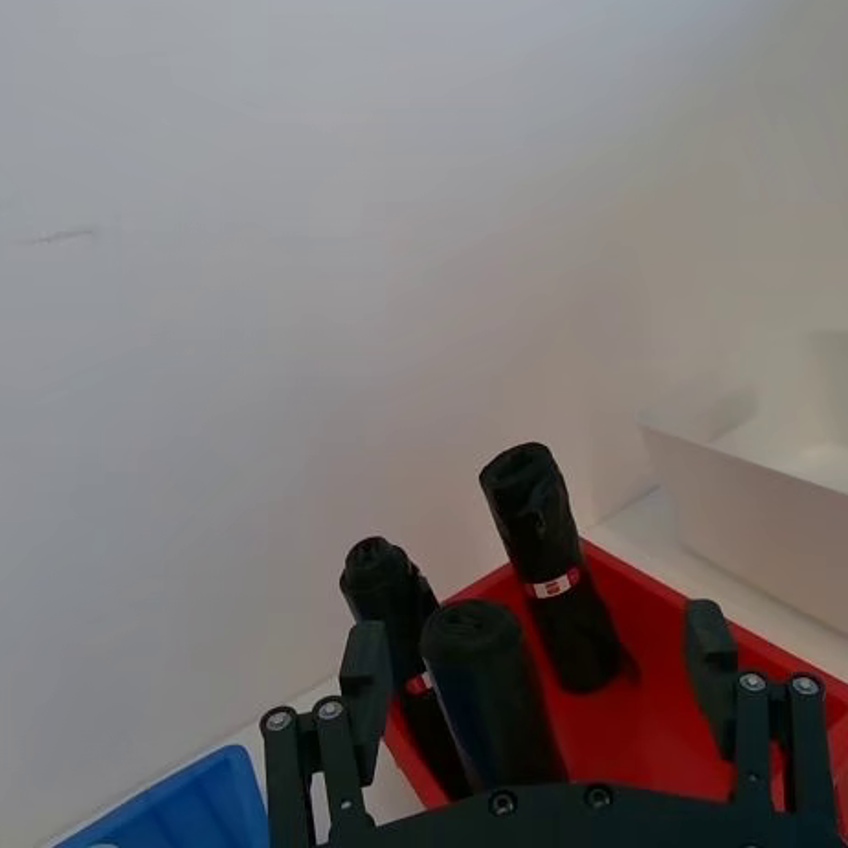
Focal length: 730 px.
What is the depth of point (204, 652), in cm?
48.7
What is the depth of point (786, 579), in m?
0.453
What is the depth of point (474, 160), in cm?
52.4
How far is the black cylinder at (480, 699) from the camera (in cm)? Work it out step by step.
True size ~ 3.8 cm
Endpoints: (443, 711), (537, 682)
Size in pixels = sqrt((537 - 443)**2 + (711 - 682)**2) = 98 px
Distance from the camera = focal length * true size / size in pixels = 730 * 3.8 / 98 = 28.3 cm
